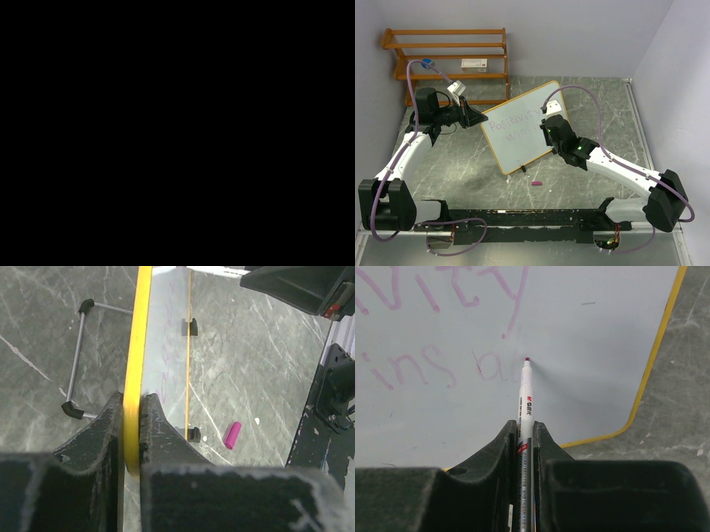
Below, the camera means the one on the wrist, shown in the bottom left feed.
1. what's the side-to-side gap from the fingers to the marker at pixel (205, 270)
6.2 centimeters to the right.
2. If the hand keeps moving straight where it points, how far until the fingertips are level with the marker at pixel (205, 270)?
20.9 centimeters.
